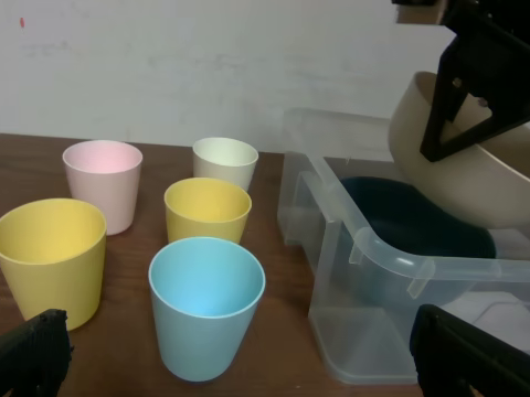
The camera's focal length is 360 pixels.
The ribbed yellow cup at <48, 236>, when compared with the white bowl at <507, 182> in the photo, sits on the left.
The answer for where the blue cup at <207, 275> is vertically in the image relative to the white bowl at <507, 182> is down.
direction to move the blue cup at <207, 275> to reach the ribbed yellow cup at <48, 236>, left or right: left
